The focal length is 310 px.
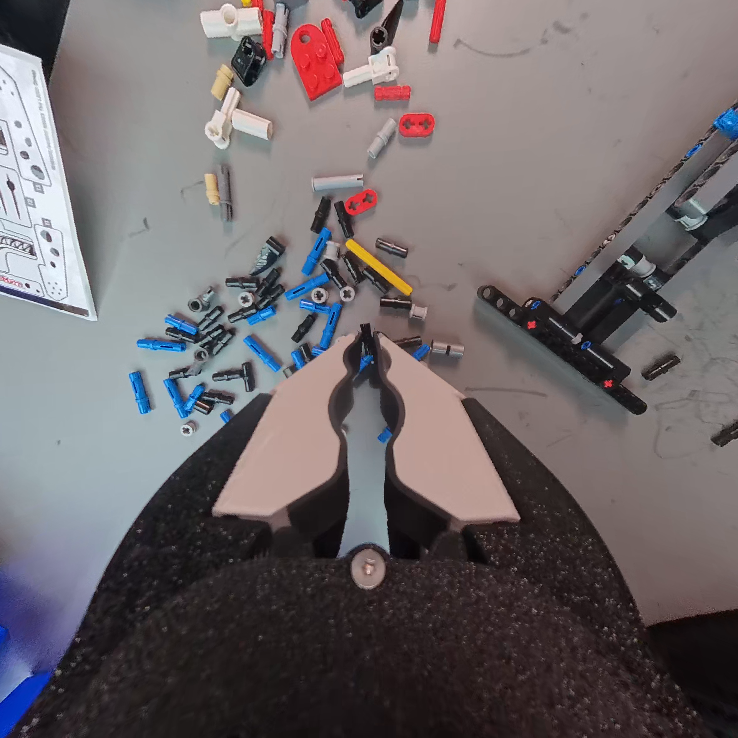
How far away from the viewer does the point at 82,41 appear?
0.449 feet

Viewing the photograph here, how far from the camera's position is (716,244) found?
0.430 feet

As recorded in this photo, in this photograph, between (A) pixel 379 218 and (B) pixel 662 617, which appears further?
(B) pixel 662 617

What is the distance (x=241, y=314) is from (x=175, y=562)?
0.409ft

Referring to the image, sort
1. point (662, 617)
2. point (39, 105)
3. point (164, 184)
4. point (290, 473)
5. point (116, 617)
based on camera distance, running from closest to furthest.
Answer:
point (116, 617)
point (290, 473)
point (39, 105)
point (164, 184)
point (662, 617)

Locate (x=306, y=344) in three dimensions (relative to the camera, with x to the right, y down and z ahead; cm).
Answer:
(-3.3, -1.3, 16.3)

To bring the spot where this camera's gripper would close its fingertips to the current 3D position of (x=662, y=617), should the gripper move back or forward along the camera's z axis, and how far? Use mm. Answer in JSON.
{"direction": "forward", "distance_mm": 45}

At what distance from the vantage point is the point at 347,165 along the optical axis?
14.5 cm

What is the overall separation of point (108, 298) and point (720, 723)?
44.2 cm

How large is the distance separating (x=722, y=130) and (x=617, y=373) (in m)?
0.094

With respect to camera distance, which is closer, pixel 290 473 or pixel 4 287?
pixel 290 473

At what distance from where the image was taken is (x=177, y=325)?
161mm

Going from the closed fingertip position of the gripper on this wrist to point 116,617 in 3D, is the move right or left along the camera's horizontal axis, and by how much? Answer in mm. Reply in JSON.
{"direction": "left", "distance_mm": 40}

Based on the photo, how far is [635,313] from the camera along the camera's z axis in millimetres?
145

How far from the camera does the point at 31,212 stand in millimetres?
139

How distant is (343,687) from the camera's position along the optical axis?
0.131ft

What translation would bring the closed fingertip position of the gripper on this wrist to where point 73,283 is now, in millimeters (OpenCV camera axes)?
(-148, -29, 3)

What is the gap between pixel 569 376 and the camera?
16.4 centimetres

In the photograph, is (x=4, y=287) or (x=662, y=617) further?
(x=662, y=617)

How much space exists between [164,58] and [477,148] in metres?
0.145

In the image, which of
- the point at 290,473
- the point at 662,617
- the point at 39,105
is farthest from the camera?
the point at 662,617

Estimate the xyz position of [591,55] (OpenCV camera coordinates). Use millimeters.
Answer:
(94, -132, 130)

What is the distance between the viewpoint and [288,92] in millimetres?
139

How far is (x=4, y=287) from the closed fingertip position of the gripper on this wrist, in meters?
0.190

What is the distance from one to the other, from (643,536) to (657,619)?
0.065 m

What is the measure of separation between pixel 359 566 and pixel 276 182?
0.161m

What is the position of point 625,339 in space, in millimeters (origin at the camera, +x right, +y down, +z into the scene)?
(123, -14, 149)
